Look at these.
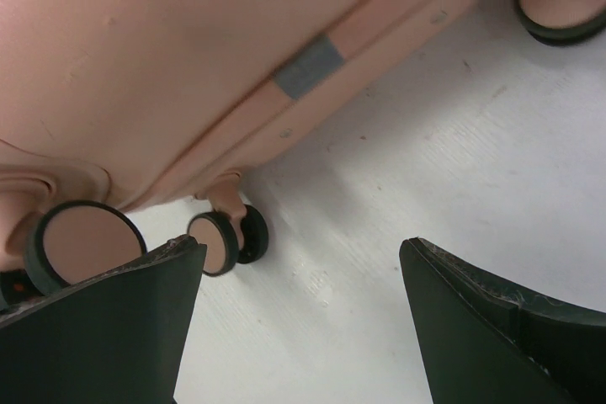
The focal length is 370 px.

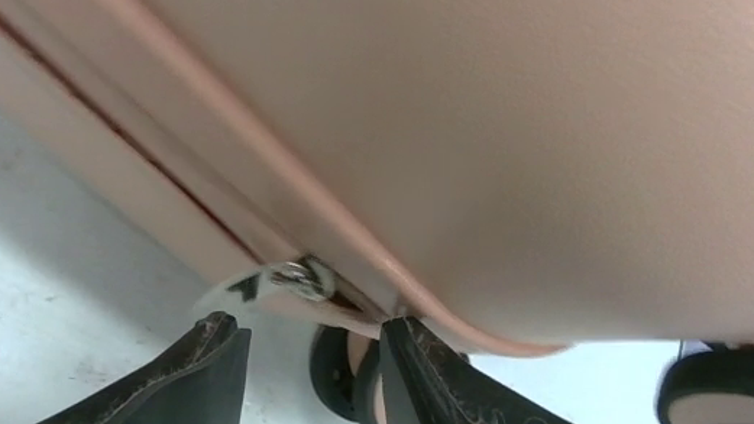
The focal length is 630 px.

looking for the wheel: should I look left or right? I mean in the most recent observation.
Right.
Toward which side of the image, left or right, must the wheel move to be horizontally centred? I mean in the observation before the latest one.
Left.
